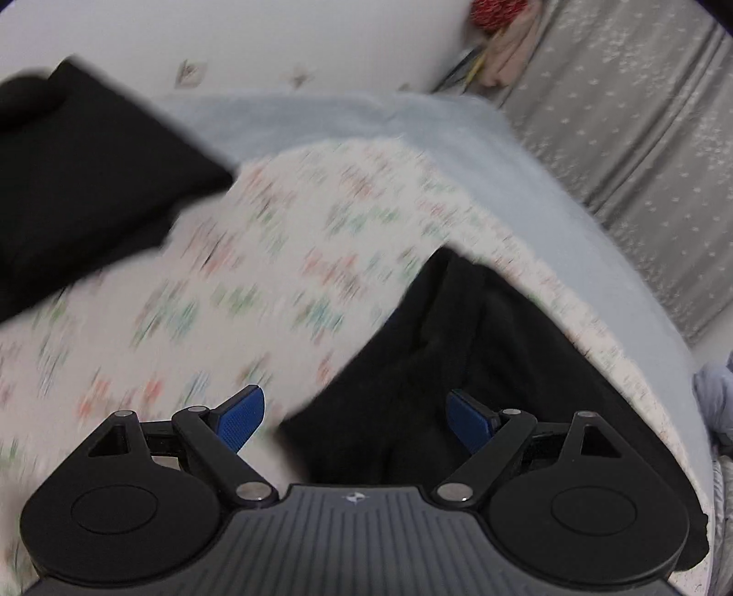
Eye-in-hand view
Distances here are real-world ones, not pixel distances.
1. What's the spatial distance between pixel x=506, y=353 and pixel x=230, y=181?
28.3 cm
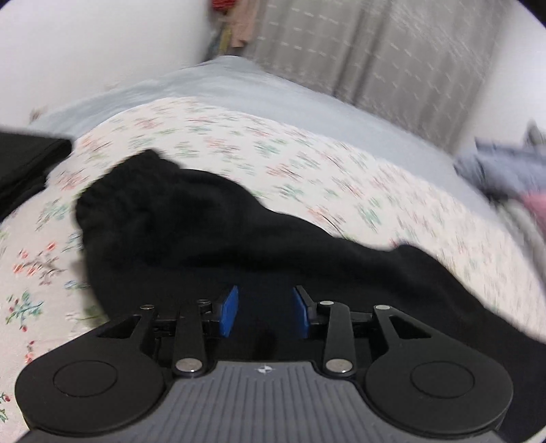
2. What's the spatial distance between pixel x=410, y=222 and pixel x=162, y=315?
41.2 cm
